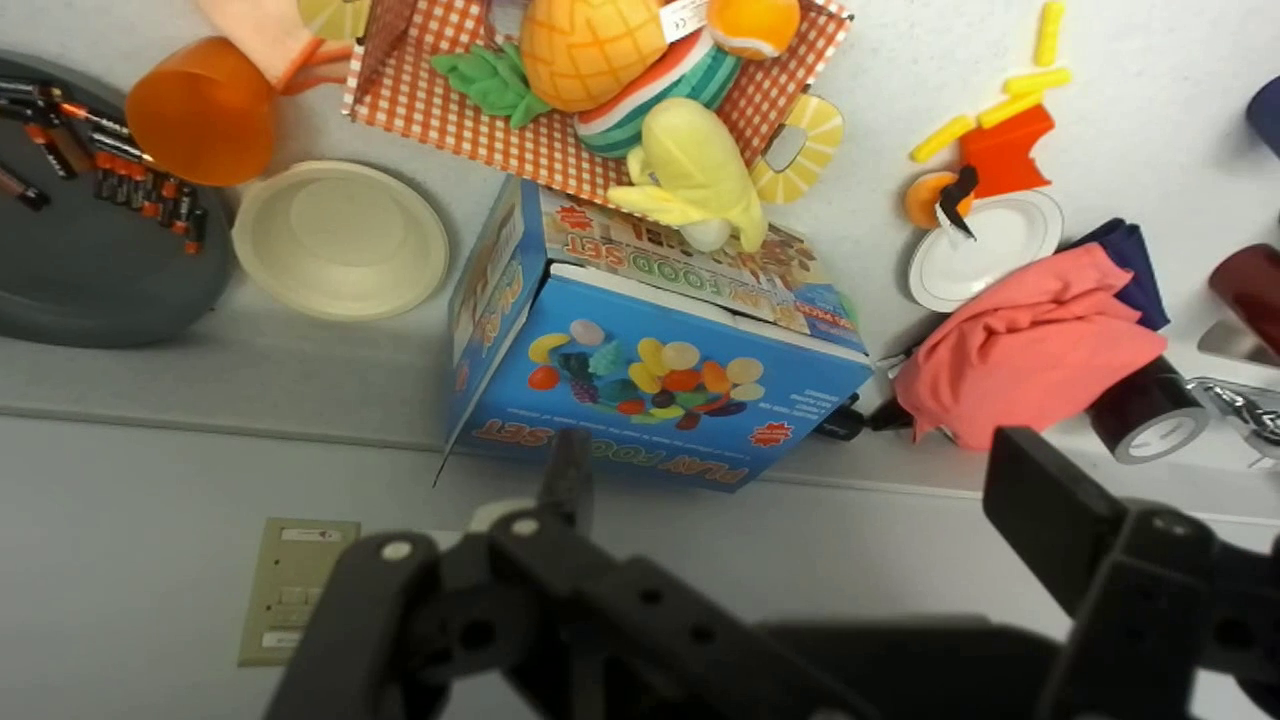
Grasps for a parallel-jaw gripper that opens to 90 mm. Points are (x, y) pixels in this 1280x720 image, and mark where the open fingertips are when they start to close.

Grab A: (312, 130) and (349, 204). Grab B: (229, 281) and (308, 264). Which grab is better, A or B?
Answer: B

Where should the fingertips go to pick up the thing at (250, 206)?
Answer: [[222, 208], [286, 222]]

